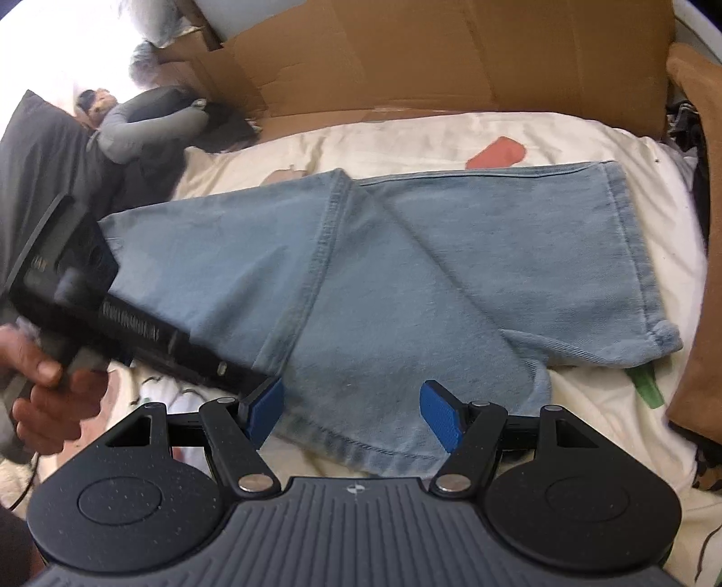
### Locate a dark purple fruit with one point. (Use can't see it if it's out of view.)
can't see it

### Along the viewing direction, how far away is the pale blue jeans at [406, 271]? (Unit: m) Number only. (Use can't see it if it's out of view.)
0.274

### Point to a cream bedsheet, then give the depth in m. (Use can't see it if it's out of view.)
[451, 136], 0.360 meters

### Checking: how far is the cardboard at [451, 59] from my camera right now? (Unit: m) Number only. (Use can't see it if it's out of view.)
0.346

